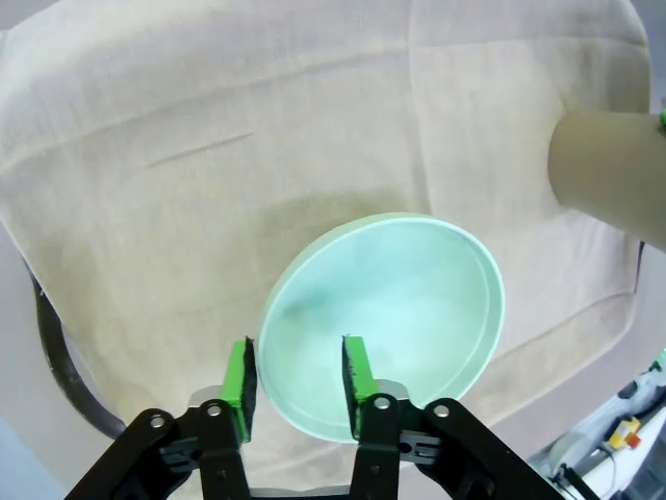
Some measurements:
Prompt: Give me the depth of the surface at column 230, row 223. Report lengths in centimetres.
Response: around 18 cm

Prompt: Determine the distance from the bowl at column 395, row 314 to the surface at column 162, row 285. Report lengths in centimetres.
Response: around 12 cm

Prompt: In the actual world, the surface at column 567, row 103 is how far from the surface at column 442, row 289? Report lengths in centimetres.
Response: around 16 cm

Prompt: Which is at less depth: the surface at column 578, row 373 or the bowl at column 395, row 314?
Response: the bowl at column 395, row 314

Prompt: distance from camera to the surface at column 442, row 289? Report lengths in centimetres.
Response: around 17 cm

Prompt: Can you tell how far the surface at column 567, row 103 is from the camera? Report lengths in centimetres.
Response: around 20 cm

